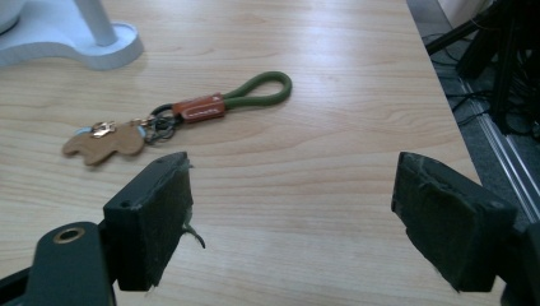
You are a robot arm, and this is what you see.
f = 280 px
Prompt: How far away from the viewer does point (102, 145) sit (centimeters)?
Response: 19.8 cm

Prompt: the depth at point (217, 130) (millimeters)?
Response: 213 mm

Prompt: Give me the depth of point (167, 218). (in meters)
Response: 0.075 m

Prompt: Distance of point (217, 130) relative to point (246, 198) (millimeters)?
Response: 63 mm

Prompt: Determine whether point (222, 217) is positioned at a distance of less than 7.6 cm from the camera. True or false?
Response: false

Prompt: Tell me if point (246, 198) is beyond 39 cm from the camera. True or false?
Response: false

